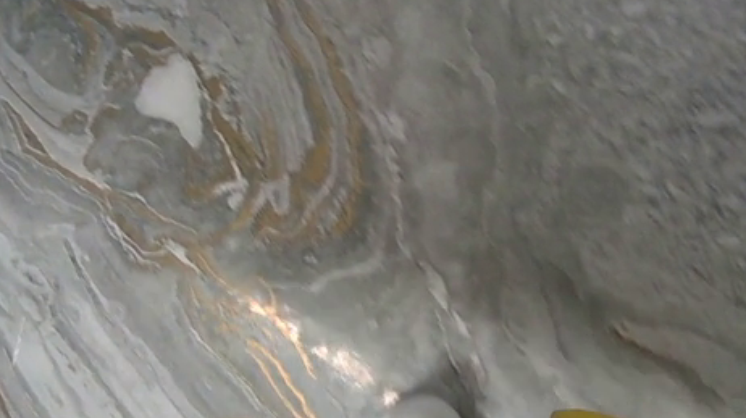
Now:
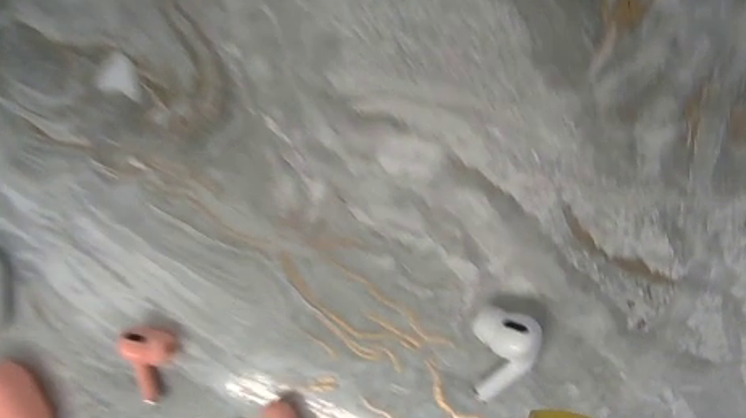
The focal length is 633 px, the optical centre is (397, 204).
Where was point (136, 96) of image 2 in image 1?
[195, 138]
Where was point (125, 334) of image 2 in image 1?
out of view
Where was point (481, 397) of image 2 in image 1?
out of view
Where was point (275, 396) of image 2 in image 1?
out of view
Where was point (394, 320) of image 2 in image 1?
out of view
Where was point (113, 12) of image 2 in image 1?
out of view
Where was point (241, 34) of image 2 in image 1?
[417, 101]
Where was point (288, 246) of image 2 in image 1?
out of view
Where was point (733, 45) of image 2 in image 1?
out of view
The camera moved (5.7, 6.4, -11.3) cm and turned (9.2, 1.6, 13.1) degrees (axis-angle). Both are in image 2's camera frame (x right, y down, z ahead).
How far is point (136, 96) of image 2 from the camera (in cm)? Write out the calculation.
In image 1: (195, 138)
Lens distortion: small
With the camera's turn undone = (195, 138) rotated by (-9.2, -1.6, -13.1) degrees = (177, 289)
Shift in y = 289 − 96 = 193 px
Pixels from centre = 289 − 204 = 85 px
Depth = (focal length × move down − pixels from centre × move ahead) ÷ shift = (633 × 6.4 − 85 × (-11.3)) ÷ 193 = (4051.2 − (-960.5)) ÷ 193 = 5011.7 ÷ 193 = 26.0 cm
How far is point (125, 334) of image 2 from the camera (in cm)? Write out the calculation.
In image 1: out of view, so can't triangulate
Estimated depth ≈ 24.8 cm
